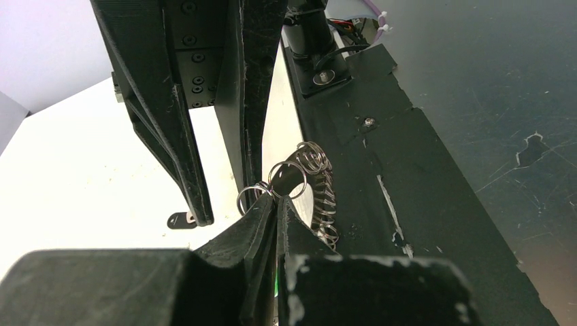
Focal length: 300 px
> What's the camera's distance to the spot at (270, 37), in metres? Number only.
0.133
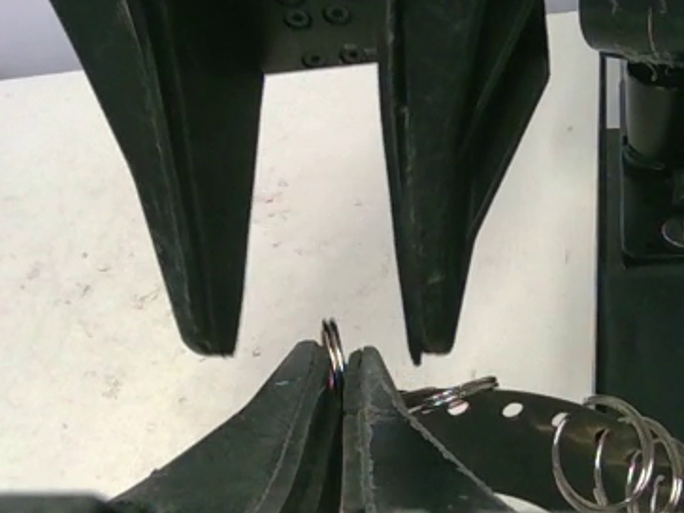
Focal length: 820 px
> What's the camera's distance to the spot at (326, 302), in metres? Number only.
0.461
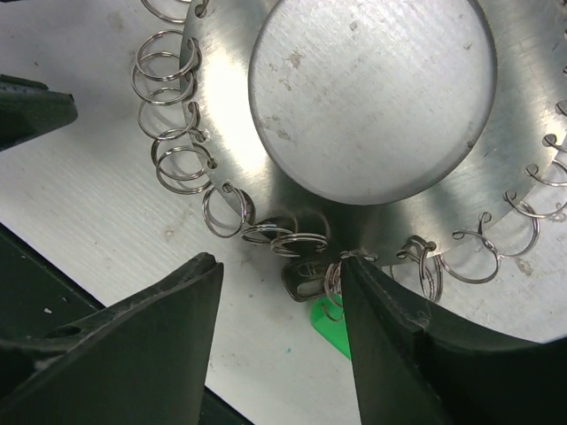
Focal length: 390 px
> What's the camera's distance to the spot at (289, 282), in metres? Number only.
0.173
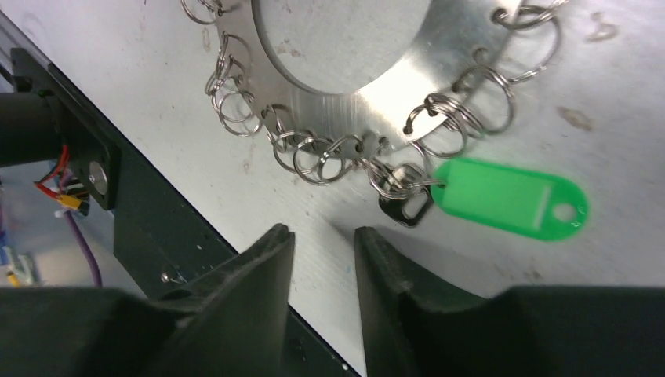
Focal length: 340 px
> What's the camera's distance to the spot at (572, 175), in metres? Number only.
0.104
